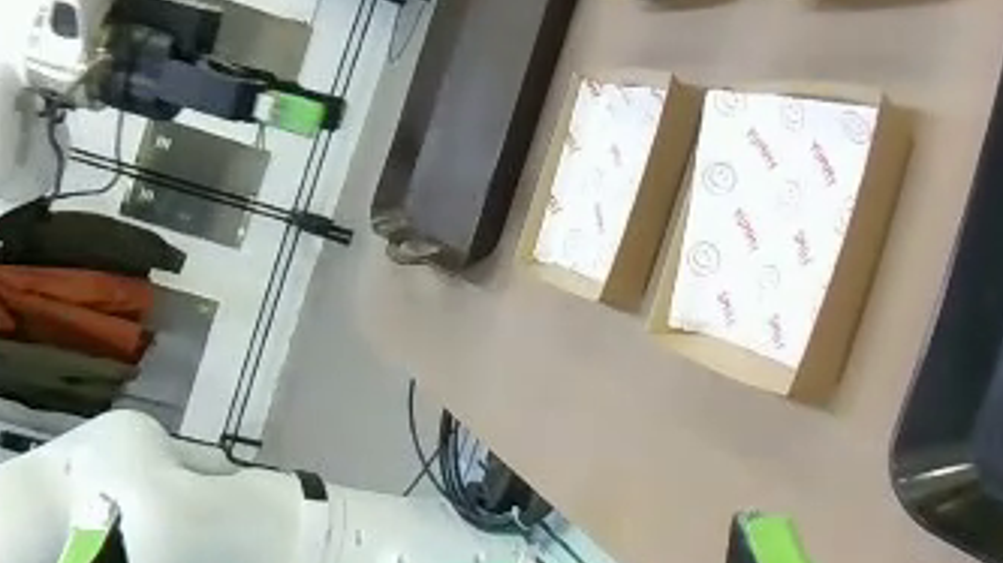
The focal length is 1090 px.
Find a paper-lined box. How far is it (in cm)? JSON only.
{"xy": [624, 139], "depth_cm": 68.9}
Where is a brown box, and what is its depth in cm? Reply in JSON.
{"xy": [646, 224], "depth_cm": 64.9}
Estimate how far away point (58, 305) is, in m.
3.89
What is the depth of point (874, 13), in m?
0.51
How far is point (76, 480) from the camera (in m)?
0.89
